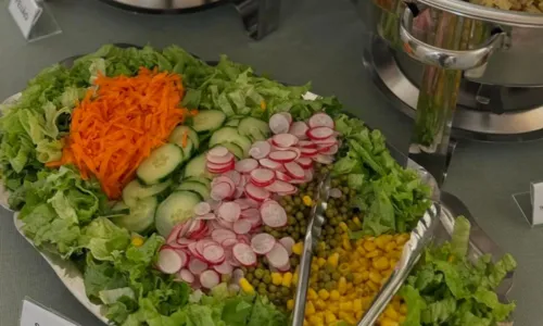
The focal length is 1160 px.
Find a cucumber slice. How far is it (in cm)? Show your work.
Position in the image: (141, 191)
Opposite edges: (123, 196), (171, 184)
Span in the image = √((171 - 123)² + (196 - 184)²) = 49 px
Real span ≈ 4.8 cm
Depth = focal length · real span / span in the image = 1160 · 4.8 / 49 = 113.6 cm
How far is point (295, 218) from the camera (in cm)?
111.4
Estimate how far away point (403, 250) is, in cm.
108.0
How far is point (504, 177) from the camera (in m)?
1.289
